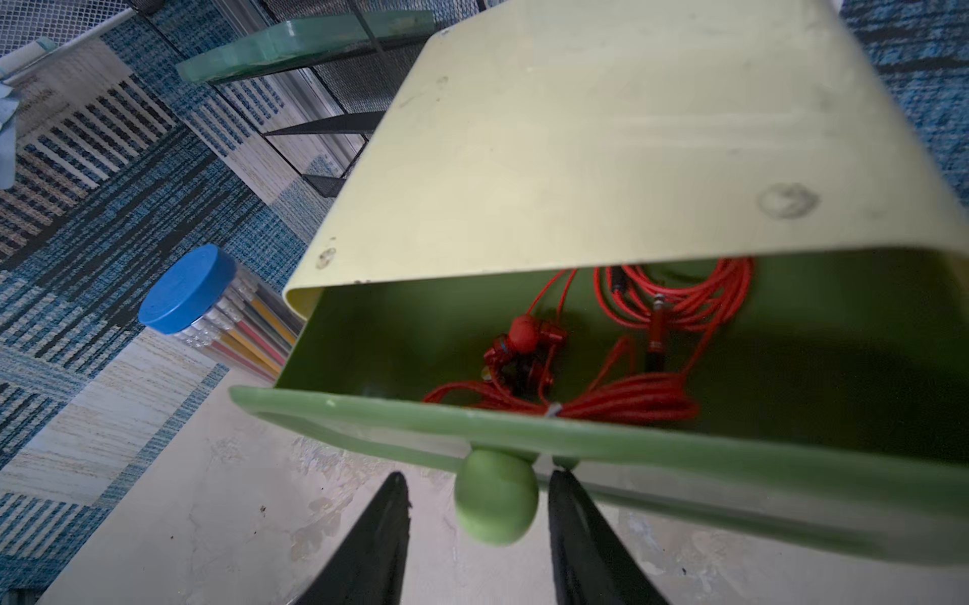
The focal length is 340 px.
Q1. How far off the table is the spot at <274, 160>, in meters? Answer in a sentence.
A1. Its height is 0.134m.

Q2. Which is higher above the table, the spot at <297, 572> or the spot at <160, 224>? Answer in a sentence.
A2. The spot at <160, 224> is higher.

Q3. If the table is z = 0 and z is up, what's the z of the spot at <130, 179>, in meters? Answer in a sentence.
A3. Its height is 0.227m.

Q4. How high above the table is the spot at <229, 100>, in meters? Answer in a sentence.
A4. It's 0.225m up.

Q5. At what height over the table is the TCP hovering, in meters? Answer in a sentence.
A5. I'd estimate 0.196m.

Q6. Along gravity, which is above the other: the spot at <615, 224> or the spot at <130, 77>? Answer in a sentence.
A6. The spot at <130, 77> is higher.

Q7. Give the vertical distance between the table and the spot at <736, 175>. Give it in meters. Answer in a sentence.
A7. It's 0.229m up.

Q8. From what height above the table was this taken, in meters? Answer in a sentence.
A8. It's 0.294m up.

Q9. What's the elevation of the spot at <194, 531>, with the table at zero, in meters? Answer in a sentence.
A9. Its height is 0.000m.

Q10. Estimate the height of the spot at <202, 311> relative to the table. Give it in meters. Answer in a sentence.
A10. It's 0.191m up.

